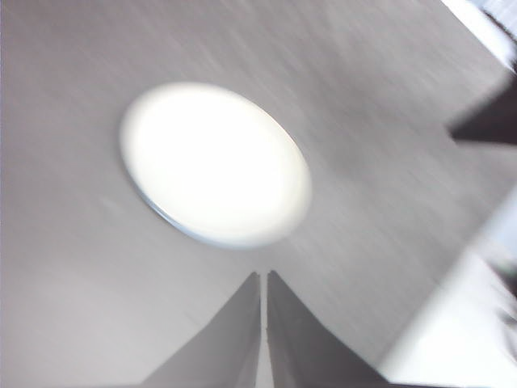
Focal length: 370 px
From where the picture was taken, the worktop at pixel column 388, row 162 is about 0.562 metres away.
